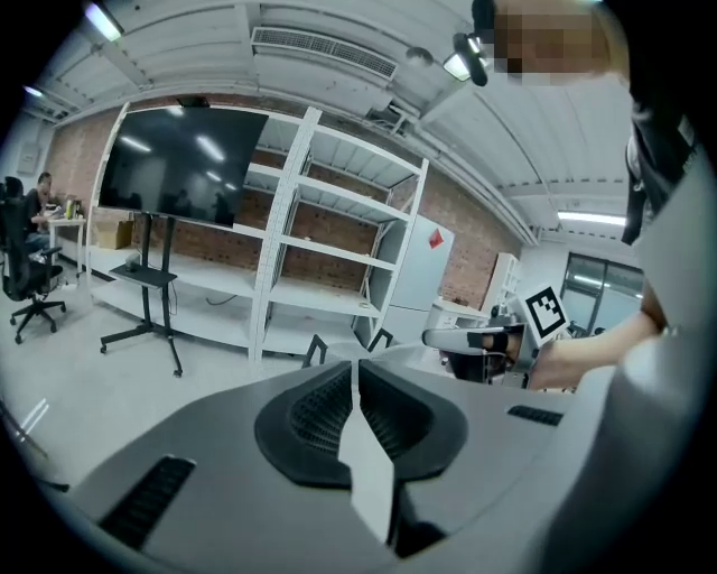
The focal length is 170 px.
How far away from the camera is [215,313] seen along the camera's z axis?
4.279 ft

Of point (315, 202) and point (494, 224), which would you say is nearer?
point (315, 202)

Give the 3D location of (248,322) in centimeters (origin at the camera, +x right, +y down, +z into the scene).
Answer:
(-97.9, 35.0, 138.2)

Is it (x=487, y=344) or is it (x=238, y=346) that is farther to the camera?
(x=238, y=346)

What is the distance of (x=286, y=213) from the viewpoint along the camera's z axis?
1.028 m

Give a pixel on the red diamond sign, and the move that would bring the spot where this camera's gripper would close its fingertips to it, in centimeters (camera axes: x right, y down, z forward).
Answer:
[435,239], offset (74.1, -47.4, 136.8)

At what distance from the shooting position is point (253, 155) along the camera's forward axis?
131.0 cm

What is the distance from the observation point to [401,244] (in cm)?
133.4

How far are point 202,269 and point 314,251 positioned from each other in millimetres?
1081

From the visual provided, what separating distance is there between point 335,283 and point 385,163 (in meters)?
1.311

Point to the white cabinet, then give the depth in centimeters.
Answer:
[420,287], 155.4 centimeters

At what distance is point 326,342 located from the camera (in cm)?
149.8

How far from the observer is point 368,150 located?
112.9 cm

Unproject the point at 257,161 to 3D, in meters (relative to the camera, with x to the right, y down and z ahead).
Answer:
(-0.987, -1.229, 1.346)

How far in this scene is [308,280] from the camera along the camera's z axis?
71.71 inches

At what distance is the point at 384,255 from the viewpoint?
1661 millimetres

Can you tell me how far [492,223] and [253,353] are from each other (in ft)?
13.520

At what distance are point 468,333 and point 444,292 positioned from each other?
2.710 meters

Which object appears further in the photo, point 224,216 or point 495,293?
point 495,293
